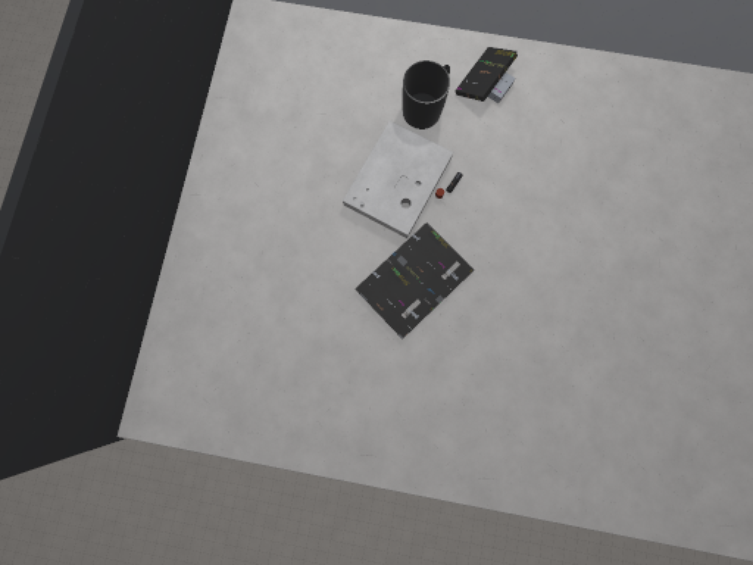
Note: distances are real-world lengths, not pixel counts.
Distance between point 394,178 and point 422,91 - 231 millimetres
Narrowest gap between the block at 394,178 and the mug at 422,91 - 23 millimetres
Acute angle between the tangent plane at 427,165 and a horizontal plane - 0°
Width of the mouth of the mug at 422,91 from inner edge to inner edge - 93 millimetres
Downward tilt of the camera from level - 81°
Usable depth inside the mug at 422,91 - 106 millimetres
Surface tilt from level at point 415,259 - 0°
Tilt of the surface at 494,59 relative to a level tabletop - 28°
